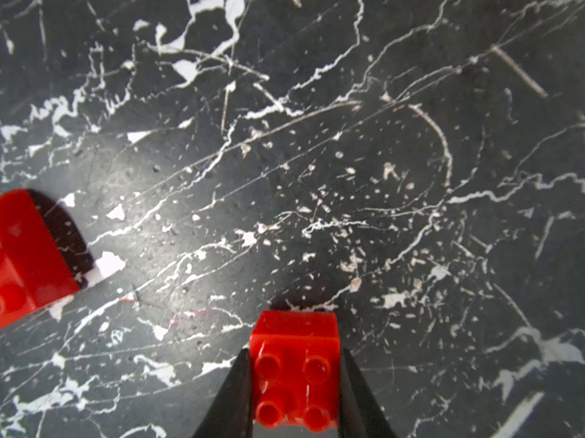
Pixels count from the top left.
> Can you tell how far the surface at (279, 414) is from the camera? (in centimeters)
7.9 centimetres
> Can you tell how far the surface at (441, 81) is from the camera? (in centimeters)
9.9 centimetres
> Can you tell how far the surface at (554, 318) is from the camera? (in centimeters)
10.7 centimetres
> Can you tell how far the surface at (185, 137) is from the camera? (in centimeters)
10.6 centimetres
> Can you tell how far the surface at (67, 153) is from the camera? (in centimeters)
10.9 centimetres
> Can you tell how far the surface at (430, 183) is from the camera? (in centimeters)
10.3 centimetres
